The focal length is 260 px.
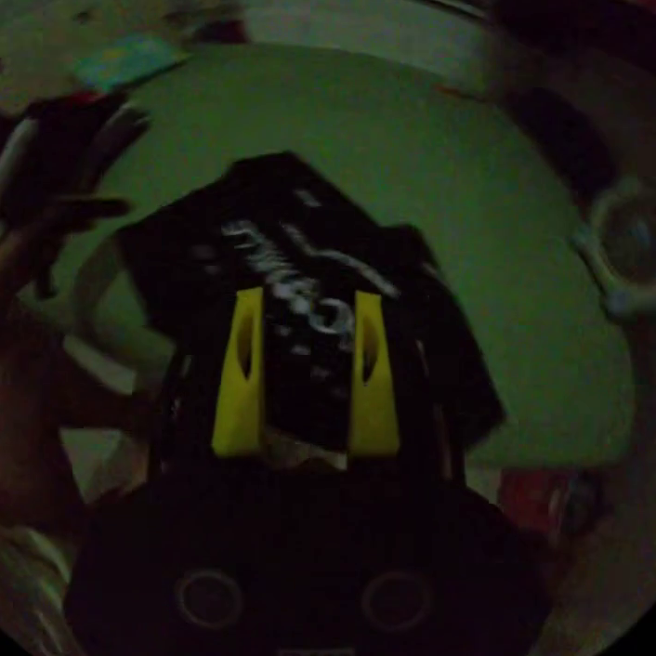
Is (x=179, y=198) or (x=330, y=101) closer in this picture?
(x=179, y=198)

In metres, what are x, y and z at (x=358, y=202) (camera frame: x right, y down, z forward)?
(0.056, -0.224, 0.433)

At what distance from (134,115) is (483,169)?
958 mm

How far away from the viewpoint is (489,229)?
1.485 ft

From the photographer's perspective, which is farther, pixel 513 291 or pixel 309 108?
pixel 309 108

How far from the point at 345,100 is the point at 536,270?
0.717m

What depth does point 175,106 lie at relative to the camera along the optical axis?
1.809 ft

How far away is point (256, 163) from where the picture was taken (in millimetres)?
451

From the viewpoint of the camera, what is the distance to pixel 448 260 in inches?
16.03

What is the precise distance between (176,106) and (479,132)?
1031mm

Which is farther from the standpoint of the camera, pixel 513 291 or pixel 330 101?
pixel 330 101

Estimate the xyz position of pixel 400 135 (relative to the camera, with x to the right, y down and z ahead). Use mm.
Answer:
(198, -498, 555)

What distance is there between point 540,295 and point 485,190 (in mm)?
280

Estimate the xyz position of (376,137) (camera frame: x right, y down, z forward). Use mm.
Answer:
(128, -464, 534)

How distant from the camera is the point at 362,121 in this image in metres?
0.564

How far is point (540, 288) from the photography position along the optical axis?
16.38 inches

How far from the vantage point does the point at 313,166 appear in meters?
0.461

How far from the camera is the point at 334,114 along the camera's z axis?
0.564m

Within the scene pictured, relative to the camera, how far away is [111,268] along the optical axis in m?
0.347

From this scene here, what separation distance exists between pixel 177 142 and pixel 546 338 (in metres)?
0.904

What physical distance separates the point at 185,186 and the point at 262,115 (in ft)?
1.081
